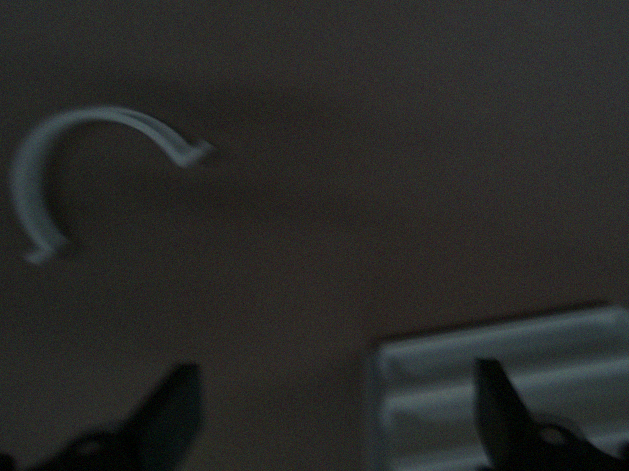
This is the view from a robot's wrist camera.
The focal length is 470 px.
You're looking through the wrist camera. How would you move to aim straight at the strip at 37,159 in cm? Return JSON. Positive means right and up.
{"right_cm": -28.5, "up_cm": 7.1}
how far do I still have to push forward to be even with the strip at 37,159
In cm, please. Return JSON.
{"value_cm": 25.0}
